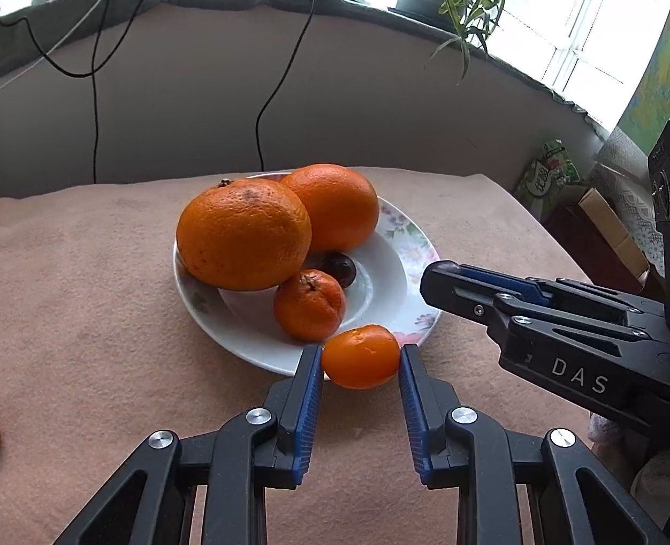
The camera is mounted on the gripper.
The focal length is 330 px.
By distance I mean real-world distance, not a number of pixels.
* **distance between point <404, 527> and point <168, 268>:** 8.2 in
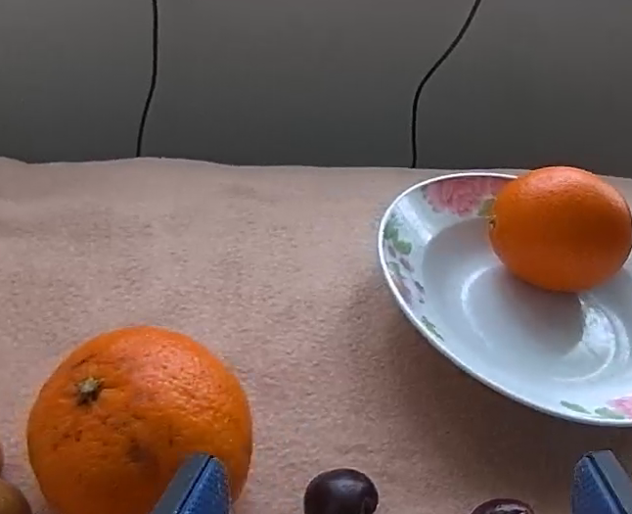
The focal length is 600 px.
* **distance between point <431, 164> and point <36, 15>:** 14.6 in
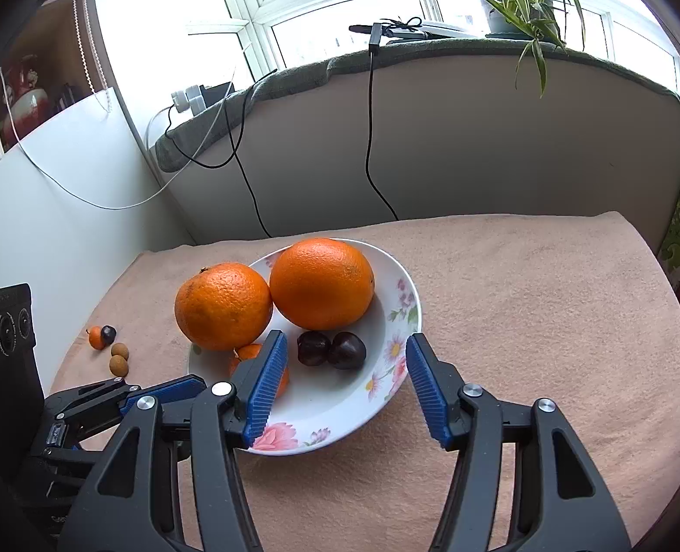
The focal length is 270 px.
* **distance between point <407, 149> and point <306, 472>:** 14.8 in
